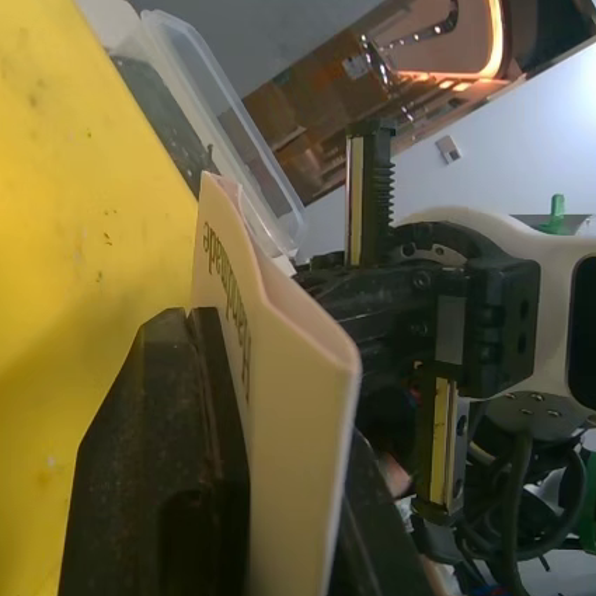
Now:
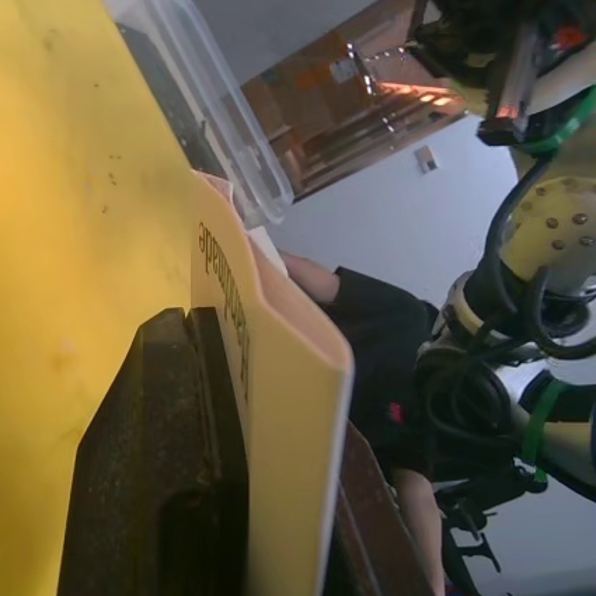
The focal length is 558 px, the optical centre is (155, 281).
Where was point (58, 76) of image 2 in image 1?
[45, 133]
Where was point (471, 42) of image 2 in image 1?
moved
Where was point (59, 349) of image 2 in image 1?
[46, 457]
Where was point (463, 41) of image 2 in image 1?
moved
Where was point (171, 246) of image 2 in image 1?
[175, 299]
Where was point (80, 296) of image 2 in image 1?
[71, 386]
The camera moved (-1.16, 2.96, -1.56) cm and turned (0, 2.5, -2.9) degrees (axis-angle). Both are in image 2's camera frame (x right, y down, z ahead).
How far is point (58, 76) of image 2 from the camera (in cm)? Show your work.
Match in image 1: (45, 133)
Lens distortion: small
With the camera's turn undone = (45, 133) rotated by (0, -2.5, 2.9) degrees = (27, 126)
Disparity in y = 126 - 76 = 50 px
Pixels from centre = 126 - 281 = -155 px
Depth = (focal length * move down - pixels from centre * move ahead) / disparity = (558 * 2.96 - (-155) * (-1.56)) / 50 = (1651.68 - 241.8) / 50 = 1409.88 / 50 = 28.2 cm
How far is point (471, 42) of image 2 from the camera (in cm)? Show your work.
Match in image 1: it moved, so can't triangulate
Depth ~ 21.2 cm
